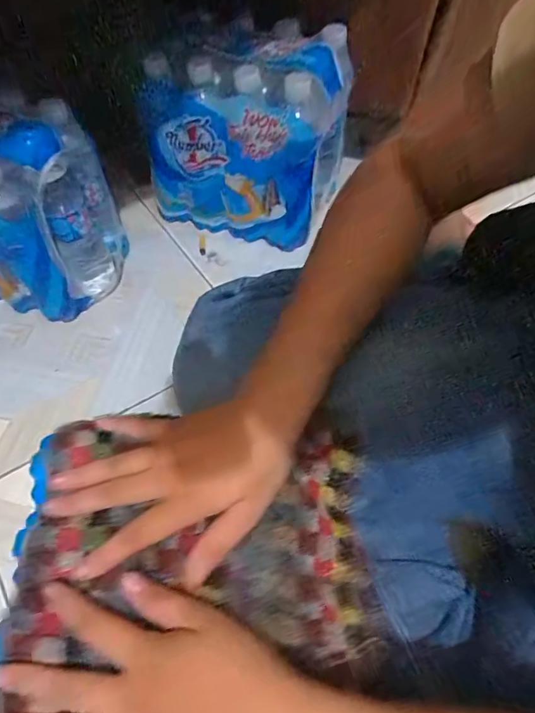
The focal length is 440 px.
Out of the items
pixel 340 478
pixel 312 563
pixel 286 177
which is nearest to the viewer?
pixel 312 563

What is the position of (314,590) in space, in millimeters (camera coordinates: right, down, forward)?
(31, 156, 280)

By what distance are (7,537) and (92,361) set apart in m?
0.246

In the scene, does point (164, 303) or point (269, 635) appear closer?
point (269, 635)

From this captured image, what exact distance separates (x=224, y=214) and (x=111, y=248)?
0.601 ft

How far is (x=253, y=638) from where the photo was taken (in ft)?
0.794

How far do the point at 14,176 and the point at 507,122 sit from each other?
46.0 centimetres

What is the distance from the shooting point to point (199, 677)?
221 mm

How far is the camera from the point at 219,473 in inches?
11.03

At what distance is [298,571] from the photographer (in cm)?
28.3

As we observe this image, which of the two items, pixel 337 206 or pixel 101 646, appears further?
pixel 337 206

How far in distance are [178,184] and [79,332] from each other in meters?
0.270

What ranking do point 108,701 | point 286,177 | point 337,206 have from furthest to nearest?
point 286,177
point 337,206
point 108,701

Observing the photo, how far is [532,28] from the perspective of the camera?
11.33 inches

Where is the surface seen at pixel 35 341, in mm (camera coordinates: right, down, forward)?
(-334, -20, 610)

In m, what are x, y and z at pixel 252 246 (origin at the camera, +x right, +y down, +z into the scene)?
(-0.027, -0.173, 0.738)

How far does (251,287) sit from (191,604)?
0.275 meters

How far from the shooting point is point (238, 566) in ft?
0.898

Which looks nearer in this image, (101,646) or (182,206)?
(101,646)

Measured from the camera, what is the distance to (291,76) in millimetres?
572

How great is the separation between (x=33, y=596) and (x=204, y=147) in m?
0.578

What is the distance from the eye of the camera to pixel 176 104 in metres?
0.603

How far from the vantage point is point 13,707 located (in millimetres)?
217
